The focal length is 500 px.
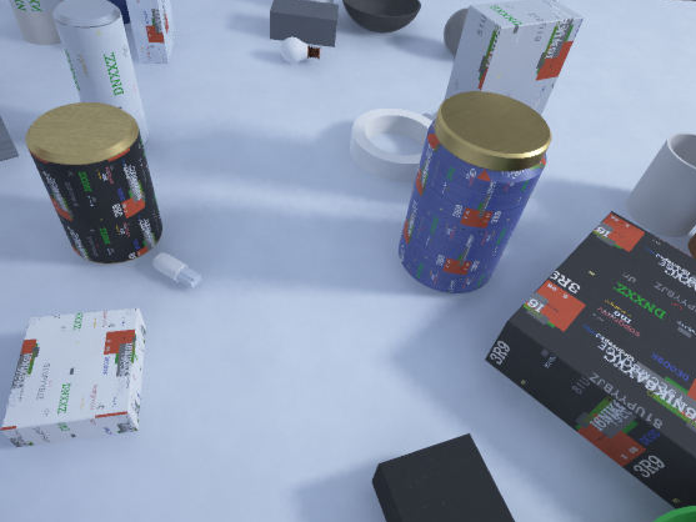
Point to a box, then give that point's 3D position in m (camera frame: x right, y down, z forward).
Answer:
(76, 377), at (-0.174, 0.075, 0.326)

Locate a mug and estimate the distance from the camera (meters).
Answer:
(682,185), 0.482 meters

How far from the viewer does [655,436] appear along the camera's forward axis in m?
0.31

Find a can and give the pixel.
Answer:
(100, 55)

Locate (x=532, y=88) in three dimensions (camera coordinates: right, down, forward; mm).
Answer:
(165, -154, 446)

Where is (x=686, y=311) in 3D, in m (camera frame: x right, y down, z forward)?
(0.261, 0.039, 0.381)

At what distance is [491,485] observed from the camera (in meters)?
0.30

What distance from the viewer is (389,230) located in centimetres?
48.6

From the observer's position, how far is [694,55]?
85.2 centimetres

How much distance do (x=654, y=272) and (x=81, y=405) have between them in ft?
1.42

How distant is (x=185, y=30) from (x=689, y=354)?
710 millimetres

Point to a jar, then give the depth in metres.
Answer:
[471,189], 0.351 metres

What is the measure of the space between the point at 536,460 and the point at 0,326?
39.9 cm

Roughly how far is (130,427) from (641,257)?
1.352 feet

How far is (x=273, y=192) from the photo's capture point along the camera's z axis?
0.51m

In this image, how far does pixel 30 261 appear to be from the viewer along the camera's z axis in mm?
419

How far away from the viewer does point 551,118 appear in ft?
2.17

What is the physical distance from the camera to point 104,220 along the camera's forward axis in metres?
0.39
